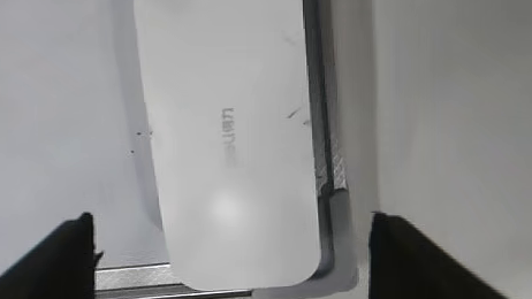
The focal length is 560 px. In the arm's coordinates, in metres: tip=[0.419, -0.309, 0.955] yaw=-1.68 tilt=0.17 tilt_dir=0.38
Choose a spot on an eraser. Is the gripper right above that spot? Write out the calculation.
Eraser: at (226, 116)
Where the gripper would land: (244, 136)
Error right in the image ~ -0.007 m
Error up in the image ~ 0.007 m
Image right, in the arm's axes = (cos(yaw), sin(yaw)) = (cos(-1.68), sin(-1.68)) = (-0.109, -0.994)
Image up, in the arm's axes = (-sin(yaw), cos(yaw)) = (0.994, -0.109)
Move = error right * image right + error up * image up = -0.007 * (-0.109, -0.994) + 0.007 * (0.994, -0.109) = (0.008, 0.006) m
Target = tip + move = (0.419, -0.309) + (0.008, 0.006) = (0.427, -0.303) m
Length of the move = sqrt(0.008**2 + 0.006**2) = 0.010 m
Lined up (within 0.02 m)? 0.010 < 0.02, so yes
